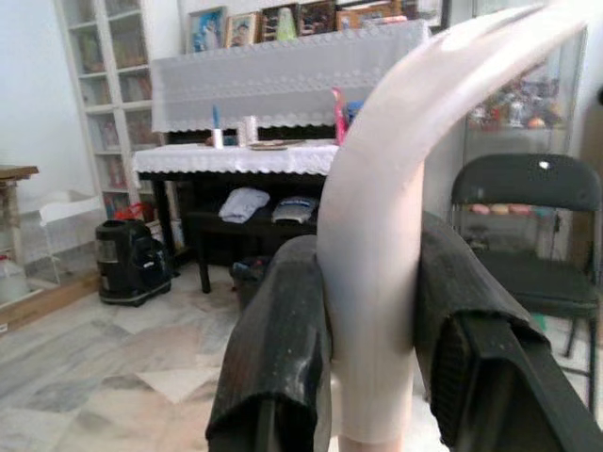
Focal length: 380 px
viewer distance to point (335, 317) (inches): 3.1
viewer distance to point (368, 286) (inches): 2.9
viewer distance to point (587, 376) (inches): 39.2
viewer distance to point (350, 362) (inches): 3.3
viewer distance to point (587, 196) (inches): 43.1
